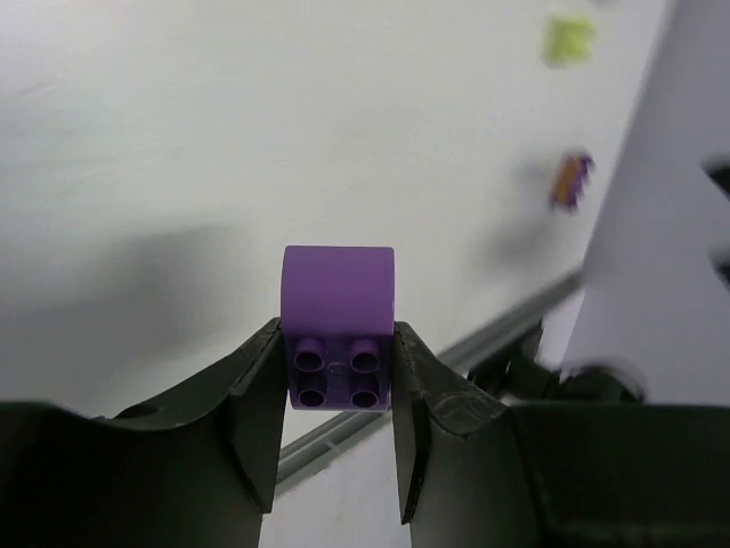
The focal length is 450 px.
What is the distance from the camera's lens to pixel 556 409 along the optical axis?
3.3 cm

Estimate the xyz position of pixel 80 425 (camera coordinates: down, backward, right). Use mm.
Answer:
(13, -40, -25)

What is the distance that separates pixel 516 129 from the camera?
399mm

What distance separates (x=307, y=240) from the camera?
0.843 ft

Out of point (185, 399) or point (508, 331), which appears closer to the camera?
point (185, 399)

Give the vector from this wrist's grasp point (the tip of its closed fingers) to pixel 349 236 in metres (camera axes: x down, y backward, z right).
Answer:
(-0.043, -0.133, 0.001)

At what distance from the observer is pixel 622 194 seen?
0.688 metres

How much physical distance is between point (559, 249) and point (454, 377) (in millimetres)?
578

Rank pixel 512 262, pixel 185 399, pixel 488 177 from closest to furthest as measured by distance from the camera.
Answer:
pixel 185 399
pixel 488 177
pixel 512 262

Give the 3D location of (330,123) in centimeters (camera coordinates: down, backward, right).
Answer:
(-8.3, -24.0, -1.4)

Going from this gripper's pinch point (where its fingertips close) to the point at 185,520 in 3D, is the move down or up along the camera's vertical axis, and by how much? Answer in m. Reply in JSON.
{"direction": "down", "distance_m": 0.018}

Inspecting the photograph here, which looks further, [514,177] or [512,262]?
[512,262]

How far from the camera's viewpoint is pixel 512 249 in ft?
1.597

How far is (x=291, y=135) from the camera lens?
0.736 ft

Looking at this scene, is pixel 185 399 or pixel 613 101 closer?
pixel 185 399

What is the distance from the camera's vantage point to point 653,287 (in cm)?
69.9

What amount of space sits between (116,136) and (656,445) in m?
0.187

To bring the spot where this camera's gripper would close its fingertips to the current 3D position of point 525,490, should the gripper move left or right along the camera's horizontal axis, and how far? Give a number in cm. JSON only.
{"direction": "right", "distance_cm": 1.9}

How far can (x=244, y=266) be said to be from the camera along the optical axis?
0.231 metres

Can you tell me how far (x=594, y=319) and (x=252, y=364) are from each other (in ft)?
2.643

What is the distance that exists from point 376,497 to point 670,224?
22.81 inches

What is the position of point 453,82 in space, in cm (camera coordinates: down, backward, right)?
(-13.5, -30.8, 6.7)

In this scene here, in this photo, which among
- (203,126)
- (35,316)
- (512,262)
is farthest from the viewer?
(512,262)

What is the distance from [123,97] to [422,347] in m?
0.142

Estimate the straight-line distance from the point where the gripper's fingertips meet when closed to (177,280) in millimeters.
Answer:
96

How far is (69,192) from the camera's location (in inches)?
6.35

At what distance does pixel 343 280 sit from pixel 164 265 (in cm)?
11.0
